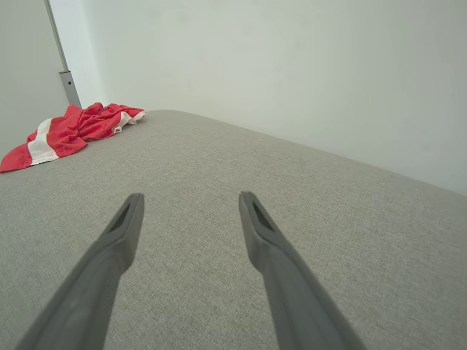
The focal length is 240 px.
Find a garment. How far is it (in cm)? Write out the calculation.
Pixel: (94, 123)
Edges: (1, 162), (123, 105)
Size in the image = sqrt((123 - 1)**2 + (162 - 105)**2) = 135 px
True size ~ 24.3 cm
Distance = focal length * true size / size in the image = 240 * 24.3 / 135 = 43.2 cm
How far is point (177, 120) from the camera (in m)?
0.487
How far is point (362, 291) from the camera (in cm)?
17.4
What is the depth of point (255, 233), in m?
0.086
